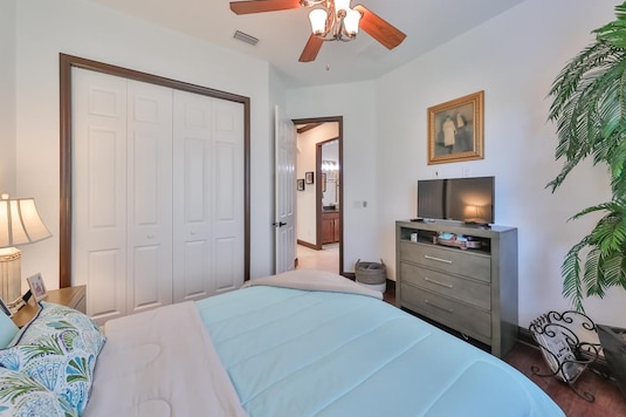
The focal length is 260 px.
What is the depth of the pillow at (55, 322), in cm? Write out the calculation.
Endpoints: (16, 336), (105, 338)
Actual size ≈ 33.7 cm
Apparent size = √((105 − 16)² + (338 − 336)²) = 89 px
Depth = focal length × actual size / apparent size = 260 × 33.7 / 89 = 98.4 cm
